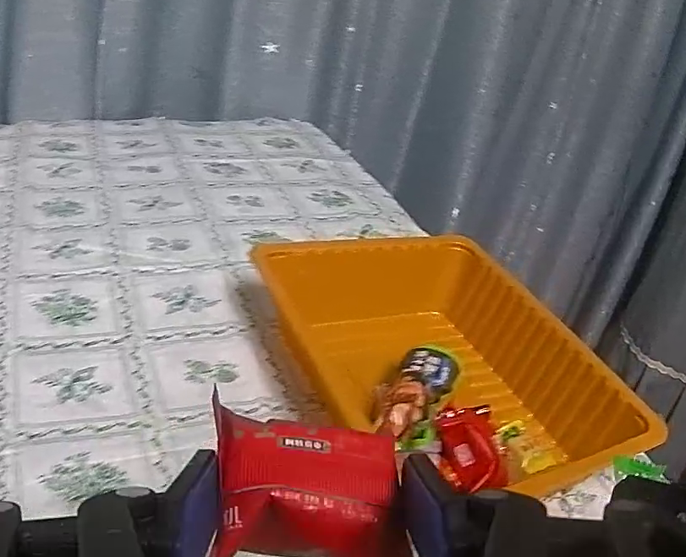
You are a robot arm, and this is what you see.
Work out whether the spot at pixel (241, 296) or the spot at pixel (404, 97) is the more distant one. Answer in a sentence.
Of the two, the spot at pixel (241, 296) and the spot at pixel (404, 97), the farther is the spot at pixel (404, 97).

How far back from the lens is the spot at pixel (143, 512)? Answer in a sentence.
The spot at pixel (143, 512) appears at a camera distance of 0.101 m.

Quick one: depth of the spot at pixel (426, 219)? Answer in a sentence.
Along the camera's viewing axis, the spot at pixel (426, 219) is 1.196 m out.

